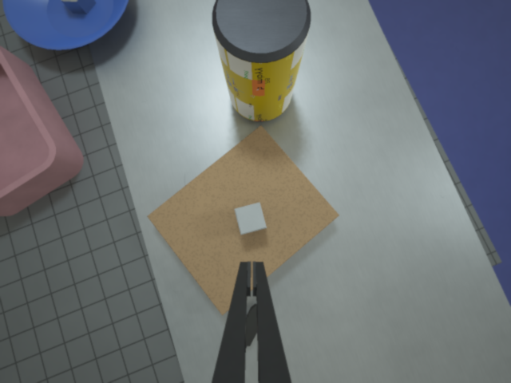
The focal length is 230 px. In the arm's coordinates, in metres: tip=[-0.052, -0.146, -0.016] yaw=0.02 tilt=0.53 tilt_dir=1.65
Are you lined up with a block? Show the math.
Block: pixel (250, 218)
Going straight down, the gripper lands at: (254, 249)
Error right in the picture: about -0.003 m
Error up in the picture: about 0.032 m
Picture right, in the arm's axes = (cos(yaw), sin(yaw)) = (cos(0.02), sin(0.02)) = (1.000, 0.020)
Picture up, in the arm's axes = (-sin(yaw), cos(yaw)) = (-0.020, 1.000)
Move = error right * picture right + error up * picture up = -0.003 * (1.000, 0.020) + 0.032 * (-0.020, 1.000) = (-0.004, 0.032) m
Target = tip + move = (-0.052, -0.146) + (-0.004, 0.032) = (-0.056, -0.114) m
Length of the move = sqrt((-0.004)^2 + 0.032^2) = 0.032 m
Lined up (within 0.02 m)? 0.032 >= 0.02, so no
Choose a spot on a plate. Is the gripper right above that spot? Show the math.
Plate: pixel (61, 21)
Going straight down, the gripper lands at: (254, 249)
Error right in the picture: about -0.245 m
Error up in the picture: about 0.277 m
Picture right, in the arm's axes = (cos(yaw), sin(yaw)) = (cos(0.02), sin(0.02)) = (1.000, 0.020)
Picture up, in the arm's axes = (-sin(yaw), cos(yaw)) = (-0.020, 1.000)
Move = error right * picture right + error up * picture up = -0.245 * (1.000, 0.020) + 0.277 * (-0.020, 1.000) = (-0.251, 0.272) m
Target = tip + move = (-0.052, -0.146) + (-0.251, 0.272) = (-0.303, 0.126) m
Length of the move = sqrt((-0.251)^2 + 0.272^2) = 0.370 m
Lined up (within 0.02 m)? 0.370 >= 0.02, so no
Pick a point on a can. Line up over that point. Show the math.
Can: pixel (260, 52)
Going straight down, the gripper lands at: (254, 249)
Error right in the picture: about 0.006 m
Error up in the picture: about 0.148 m
Picture right, in the arm's axes = (cos(yaw), sin(yaw)) = (cos(0.02), sin(0.02)) = (1.000, 0.020)
Picture up, in the arm's axes = (-sin(yaw), cos(yaw)) = (-0.020, 1.000)
Move = error right * picture right + error up * picture up = 0.006 * (1.000, 0.020) + 0.148 * (-0.020, 1.000) = (0.003, 0.148) m
Target = tip + move = (-0.052, -0.146) + (0.003, 0.148) = (-0.049, 0.002) m
Length of the move = sqrt(0.003^2 + 0.148^2) = 0.148 m
Lined up before moving (within 0.02 m)? 0.148 >= 0.02, so no
